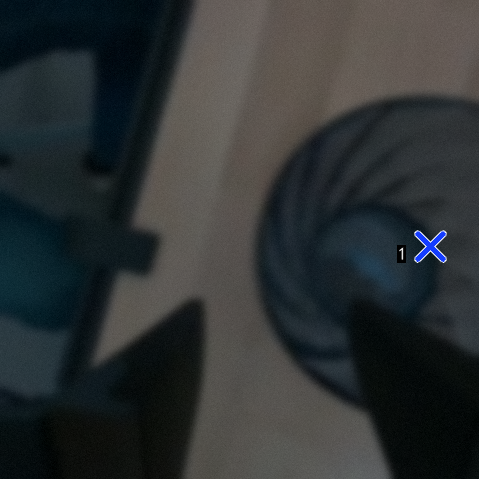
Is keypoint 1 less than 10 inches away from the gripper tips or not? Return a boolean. True
